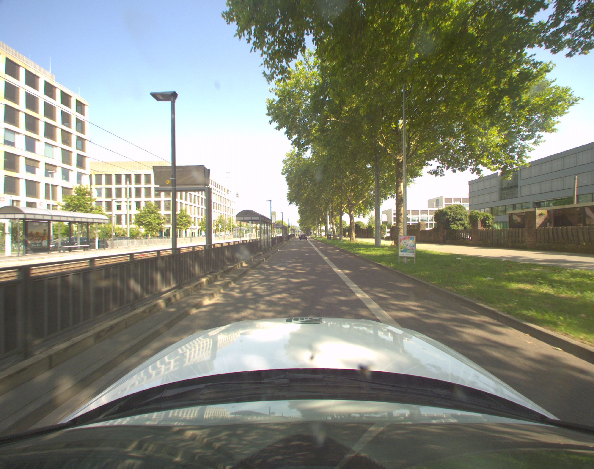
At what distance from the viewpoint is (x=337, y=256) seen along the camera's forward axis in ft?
46.3

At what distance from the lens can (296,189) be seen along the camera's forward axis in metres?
27.9

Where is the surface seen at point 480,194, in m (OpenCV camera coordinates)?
(49.70, -10.51, 61.48)

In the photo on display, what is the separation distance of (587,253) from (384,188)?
1960 cm

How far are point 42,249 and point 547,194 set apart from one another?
243 feet

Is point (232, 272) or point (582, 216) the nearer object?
point (232, 272)

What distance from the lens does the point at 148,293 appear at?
416cm

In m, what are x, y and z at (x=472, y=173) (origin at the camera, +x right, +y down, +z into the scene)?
(11.93, -4.12, 15.49)

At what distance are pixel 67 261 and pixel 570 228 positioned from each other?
28.8m

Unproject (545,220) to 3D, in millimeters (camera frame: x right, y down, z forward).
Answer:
(15785, -802, 14384)

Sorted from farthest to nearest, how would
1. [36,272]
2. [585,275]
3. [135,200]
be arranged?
[135,200] > [36,272] > [585,275]

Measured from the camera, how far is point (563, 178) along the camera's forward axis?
42.2m

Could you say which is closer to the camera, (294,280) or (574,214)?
(294,280)

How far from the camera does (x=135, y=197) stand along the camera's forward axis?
61948mm

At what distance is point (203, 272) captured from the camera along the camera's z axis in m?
6.43

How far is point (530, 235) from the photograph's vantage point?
14.8 metres

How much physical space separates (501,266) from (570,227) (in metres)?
9.41

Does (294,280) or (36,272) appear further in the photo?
(36,272)

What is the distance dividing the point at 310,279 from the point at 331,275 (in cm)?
102

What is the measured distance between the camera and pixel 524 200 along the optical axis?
4967cm

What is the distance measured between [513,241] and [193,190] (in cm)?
2082

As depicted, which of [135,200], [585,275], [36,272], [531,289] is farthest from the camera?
[135,200]

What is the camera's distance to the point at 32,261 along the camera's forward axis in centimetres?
1119
